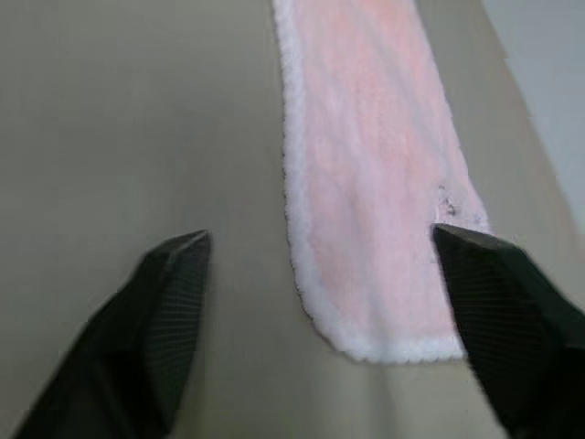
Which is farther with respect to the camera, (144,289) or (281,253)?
(281,253)

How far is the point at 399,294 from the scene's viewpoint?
153 mm

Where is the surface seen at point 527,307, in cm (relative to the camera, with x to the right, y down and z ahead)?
(4.2, 1.6, 6.2)

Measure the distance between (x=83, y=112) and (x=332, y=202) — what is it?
0.285 feet

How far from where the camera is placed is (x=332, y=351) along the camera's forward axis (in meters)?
0.120

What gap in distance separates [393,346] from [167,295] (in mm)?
102

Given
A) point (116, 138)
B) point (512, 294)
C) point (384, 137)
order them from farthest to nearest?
1. point (384, 137)
2. point (116, 138)
3. point (512, 294)

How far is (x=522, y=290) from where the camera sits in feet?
0.212

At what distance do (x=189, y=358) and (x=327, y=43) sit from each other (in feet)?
0.529

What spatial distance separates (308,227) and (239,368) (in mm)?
53

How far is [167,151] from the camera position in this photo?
0.350ft

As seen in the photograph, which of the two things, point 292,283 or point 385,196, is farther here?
point 385,196

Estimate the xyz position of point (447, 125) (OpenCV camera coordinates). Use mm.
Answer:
(118, -68, 265)

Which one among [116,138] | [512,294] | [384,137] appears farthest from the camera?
[384,137]

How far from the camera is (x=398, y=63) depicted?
237mm

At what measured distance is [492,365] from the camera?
7.3 cm

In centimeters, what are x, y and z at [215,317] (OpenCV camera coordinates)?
(-2.0, 2.7, 9.8)

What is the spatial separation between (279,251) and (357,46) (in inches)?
5.69

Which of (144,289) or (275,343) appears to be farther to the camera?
(275,343)

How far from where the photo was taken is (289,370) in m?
0.107

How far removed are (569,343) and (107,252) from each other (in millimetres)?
95

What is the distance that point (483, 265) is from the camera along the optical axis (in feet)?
0.244

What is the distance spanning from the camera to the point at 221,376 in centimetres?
9.4
